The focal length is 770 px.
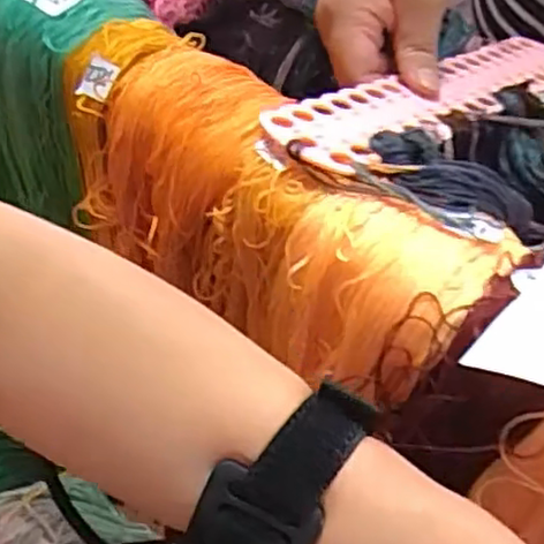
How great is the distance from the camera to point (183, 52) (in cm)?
42.0

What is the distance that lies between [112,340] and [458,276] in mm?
148

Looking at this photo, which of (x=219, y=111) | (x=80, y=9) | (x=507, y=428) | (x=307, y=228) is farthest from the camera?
(x=80, y=9)

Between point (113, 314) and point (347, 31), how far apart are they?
26.3 centimetres

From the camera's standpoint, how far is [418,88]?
43.7 cm

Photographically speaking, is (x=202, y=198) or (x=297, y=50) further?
(x=297, y=50)

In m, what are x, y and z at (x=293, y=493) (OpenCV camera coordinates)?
(0.006, 0.064, 0.220)

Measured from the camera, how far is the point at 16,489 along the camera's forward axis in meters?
0.344

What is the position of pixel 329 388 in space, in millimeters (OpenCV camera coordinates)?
(18, 37, 240)

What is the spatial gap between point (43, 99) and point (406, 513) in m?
0.326

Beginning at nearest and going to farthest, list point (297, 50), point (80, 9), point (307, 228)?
point (307, 228) → point (80, 9) → point (297, 50)

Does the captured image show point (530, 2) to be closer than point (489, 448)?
No

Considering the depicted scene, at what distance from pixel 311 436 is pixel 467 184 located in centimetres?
15.9

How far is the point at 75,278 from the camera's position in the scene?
0.235 m

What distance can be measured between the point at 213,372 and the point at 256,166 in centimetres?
15.3

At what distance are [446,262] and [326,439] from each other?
4.60 inches

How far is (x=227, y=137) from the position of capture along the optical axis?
0.370 metres

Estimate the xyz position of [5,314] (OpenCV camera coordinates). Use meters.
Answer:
(-0.079, 0.013, 0.232)

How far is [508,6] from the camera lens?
602mm

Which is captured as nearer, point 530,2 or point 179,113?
point 179,113

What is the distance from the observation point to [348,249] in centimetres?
33.0

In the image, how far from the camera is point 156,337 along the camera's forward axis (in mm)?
231

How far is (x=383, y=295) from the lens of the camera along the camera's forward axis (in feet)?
1.036
